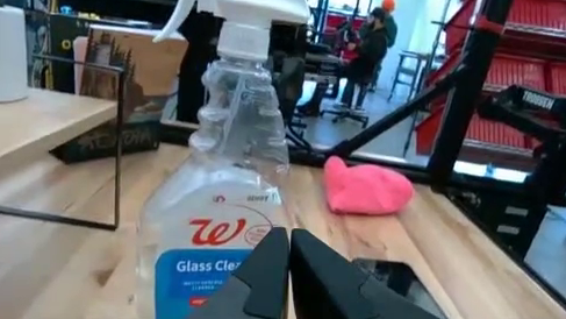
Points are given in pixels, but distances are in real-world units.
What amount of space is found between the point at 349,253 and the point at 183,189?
0.299 metres

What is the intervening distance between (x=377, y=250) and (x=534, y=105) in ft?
1.808

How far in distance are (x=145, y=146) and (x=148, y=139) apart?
0.57 inches

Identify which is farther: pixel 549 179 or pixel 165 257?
pixel 549 179

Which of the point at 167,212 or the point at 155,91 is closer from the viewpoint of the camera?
the point at 167,212

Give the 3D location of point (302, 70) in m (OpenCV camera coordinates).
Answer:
(0.028, -0.134, 0.582)

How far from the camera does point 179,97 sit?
1.095 m

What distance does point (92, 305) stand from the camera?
1.029 ft

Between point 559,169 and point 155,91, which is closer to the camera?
point 155,91

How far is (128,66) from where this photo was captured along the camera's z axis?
1.844 feet

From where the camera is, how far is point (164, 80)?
24.75 inches

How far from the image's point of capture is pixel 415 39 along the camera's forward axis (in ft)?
11.425

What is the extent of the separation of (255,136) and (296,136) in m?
0.571

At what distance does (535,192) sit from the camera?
2.691ft

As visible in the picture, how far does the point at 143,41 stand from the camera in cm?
55.0

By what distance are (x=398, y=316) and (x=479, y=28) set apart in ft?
2.592

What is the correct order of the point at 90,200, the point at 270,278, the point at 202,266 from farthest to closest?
1. the point at 90,200
2. the point at 202,266
3. the point at 270,278

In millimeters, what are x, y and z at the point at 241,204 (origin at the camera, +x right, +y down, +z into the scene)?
(-28, 30, 249)

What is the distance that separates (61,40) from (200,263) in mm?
482

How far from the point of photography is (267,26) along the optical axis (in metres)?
0.227

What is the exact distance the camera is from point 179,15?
0.226 m

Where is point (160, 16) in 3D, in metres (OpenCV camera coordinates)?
(-0.356, -0.412, 1.091)

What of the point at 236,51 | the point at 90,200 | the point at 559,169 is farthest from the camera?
the point at 559,169
